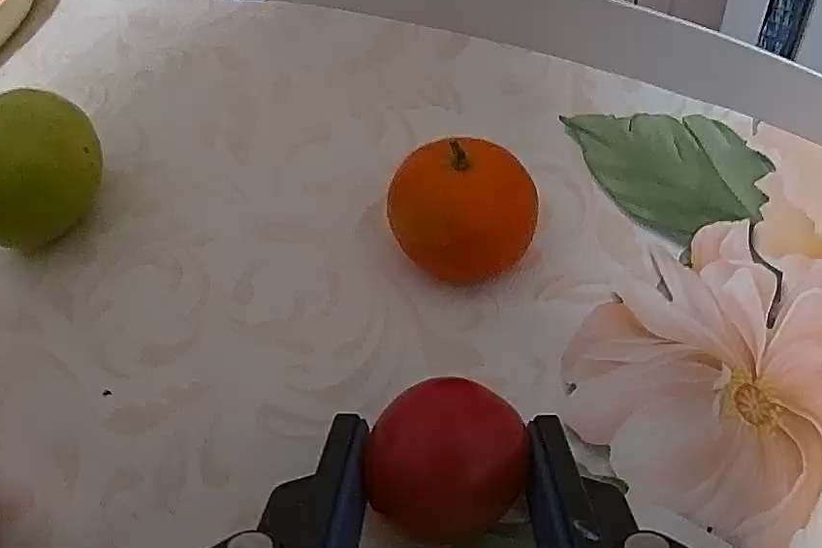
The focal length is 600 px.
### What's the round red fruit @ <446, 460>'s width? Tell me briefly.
Approximately 33 millimeters.

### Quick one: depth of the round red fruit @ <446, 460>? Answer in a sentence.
Its depth is about 102 millimeters.

